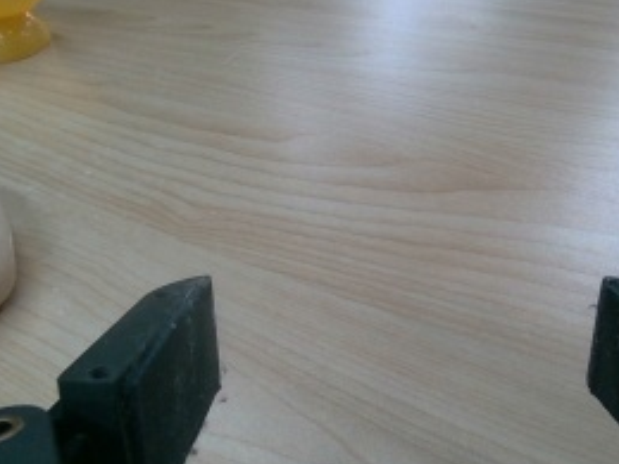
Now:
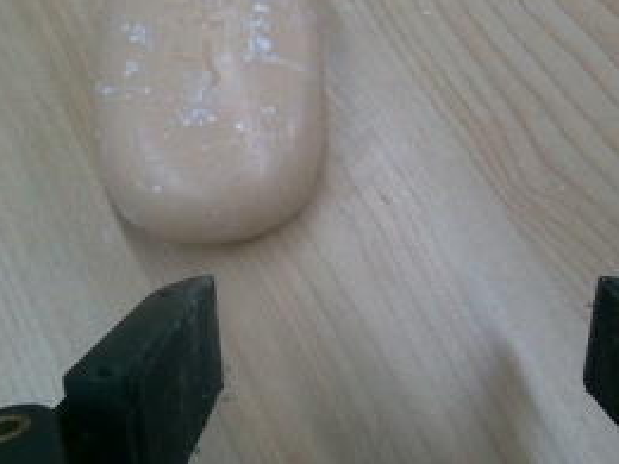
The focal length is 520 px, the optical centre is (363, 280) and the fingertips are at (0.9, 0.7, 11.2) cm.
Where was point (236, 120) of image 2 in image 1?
out of view
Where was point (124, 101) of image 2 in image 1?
out of view
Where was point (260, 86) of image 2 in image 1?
out of view
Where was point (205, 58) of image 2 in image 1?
out of view
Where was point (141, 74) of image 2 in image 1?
out of view
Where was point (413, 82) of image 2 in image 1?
[86, 204]
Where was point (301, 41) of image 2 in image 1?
out of view
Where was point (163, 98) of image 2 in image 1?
out of view
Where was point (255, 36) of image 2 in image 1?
out of view
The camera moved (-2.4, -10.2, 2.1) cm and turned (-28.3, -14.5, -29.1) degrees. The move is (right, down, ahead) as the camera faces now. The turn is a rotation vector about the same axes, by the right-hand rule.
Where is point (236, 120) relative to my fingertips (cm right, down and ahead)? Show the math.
Same point in image 1: out of view, so can't triangulate
Estimated depth ~ 11.7 cm
Right of the camera = (x - centre x) * depth / focal length = (236 - 363) * 11.7 / 520 = -2.9 cm
Down from the camera = (y - centre y) * depth / focal length = (120 - 280) * 11.7 / 520 = -3.6 cm
Offset = (right, down, depth) - fingertips = (-2.9, -3.6, 11.7) - (0.9, 0.7, 11.2) = (-3.8, -4.3, 0.5) cm
Would the fingertips close on that exact spot? no
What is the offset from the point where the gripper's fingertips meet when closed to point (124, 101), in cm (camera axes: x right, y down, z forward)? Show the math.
Same point in image 1: out of view, so can't triangulate
Estimated depth ~ 11.9 cm
Right of the camera = (x - centre x) * depth / focal length = (124 - 363) * 11.9 / 520 = -5.5 cm
Down from the camera = (y - centre y) * depth / focal length = (101 - 280) * 11.9 / 520 = -4.1 cm
Offset = (right, down, depth) - fingertips = (-5.5, -4.1, 11.9) - (0.9, 0.7, 11.2) = (-6.4, -4.8, 0.7) cm
Would the fingertips close on that exact spot? no
